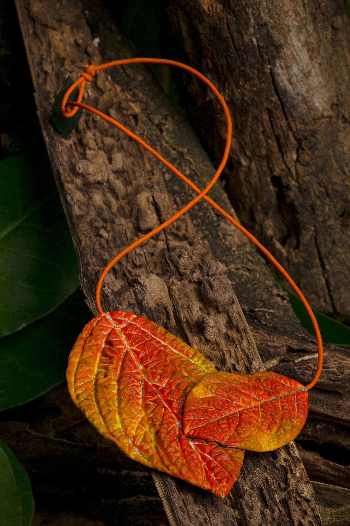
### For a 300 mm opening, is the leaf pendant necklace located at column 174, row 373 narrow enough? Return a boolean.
True

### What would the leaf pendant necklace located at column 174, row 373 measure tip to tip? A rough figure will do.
Roughly 270 mm

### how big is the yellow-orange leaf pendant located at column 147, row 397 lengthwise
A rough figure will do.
Roughly 135 mm

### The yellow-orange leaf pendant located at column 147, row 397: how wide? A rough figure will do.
Roughly 78 mm

